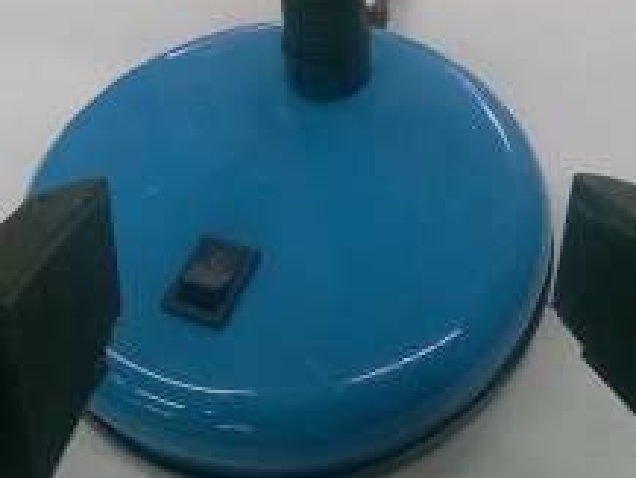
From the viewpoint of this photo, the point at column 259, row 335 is 14 cm away.
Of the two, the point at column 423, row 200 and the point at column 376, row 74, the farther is the point at column 376, row 74.
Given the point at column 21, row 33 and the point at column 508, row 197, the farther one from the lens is the point at column 21, row 33.
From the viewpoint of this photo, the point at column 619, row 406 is 15 cm away.
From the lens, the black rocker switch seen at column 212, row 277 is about 14 cm away.
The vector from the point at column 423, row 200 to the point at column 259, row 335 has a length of 5 cm.
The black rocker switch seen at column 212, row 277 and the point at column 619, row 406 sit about 10 cm from each other.
